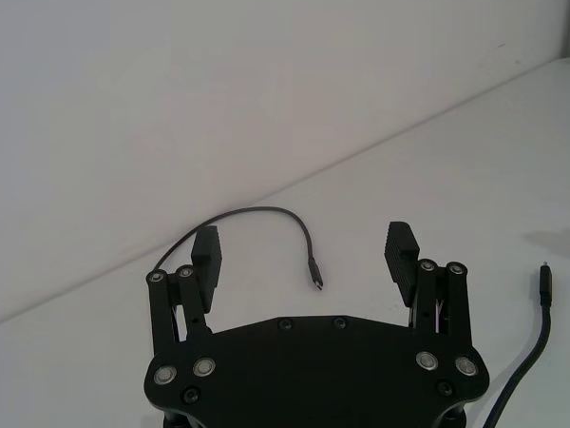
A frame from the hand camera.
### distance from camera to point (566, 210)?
roughly 36.5 cm

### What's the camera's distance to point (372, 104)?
roughly 58.7 cm

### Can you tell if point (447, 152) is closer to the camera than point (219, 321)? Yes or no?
no

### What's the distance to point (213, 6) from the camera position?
roughly 41.4 cm

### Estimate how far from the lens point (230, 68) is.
roughly 44.8 cm

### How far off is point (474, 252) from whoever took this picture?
roughly 34.5 cm

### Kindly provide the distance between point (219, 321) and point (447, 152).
roughly 39.2 cm

